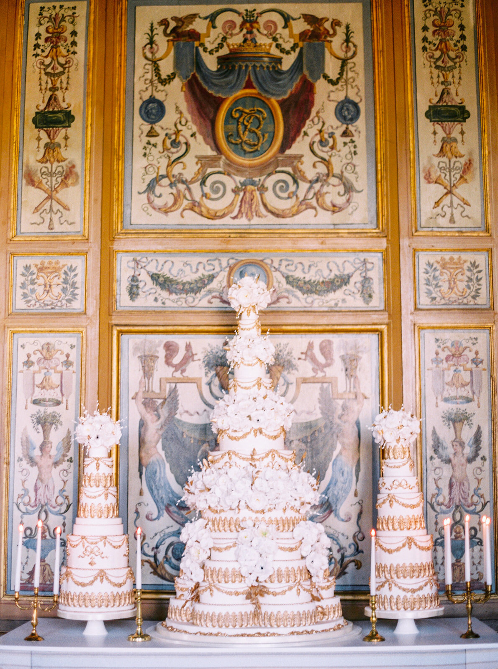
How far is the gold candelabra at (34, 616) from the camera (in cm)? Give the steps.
Edges: (36, 586), (36, 640)
Real size ≈ 32.9 cm
Size in the image = 640 - 586 = 54 px
Focal length ≈ 780 px
Distance from the camera = focal length * real size / size in the image = 780 * 32.9 / 54 = 475.2 cm
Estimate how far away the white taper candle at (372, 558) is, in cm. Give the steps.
Edges: (372, 528), (372, 596)
Real size ≈ 39.6 cm
Size in the image = 596 - 528 = 68 px
Distance from the camera = focal length * real size / size in the image = 780 * 39.6 / 68 = 454.2 cm
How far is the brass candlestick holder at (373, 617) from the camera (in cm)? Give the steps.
Edges: (375, 595), (367, 641)
Real size ≈ 27.8 cm
Size in the image = sqrt((375 - 367)^2 + (641 - 595)^2) = 47 px
Distance from the camera = focal length * real size / size in the image = 780 * 27.8 / 47 = 461.4 cm
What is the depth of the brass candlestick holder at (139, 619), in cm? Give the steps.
Edges: (136, 589), (146, 641)
Real size ≈ 31.9 cm
Size in the image = sqrt((146 - 136)^2 + (641 - 589)^2) = 53 px
Distance from the camera = focal length * real size / size in the image = 780 * 31.9 / 53 = 469.5 cm
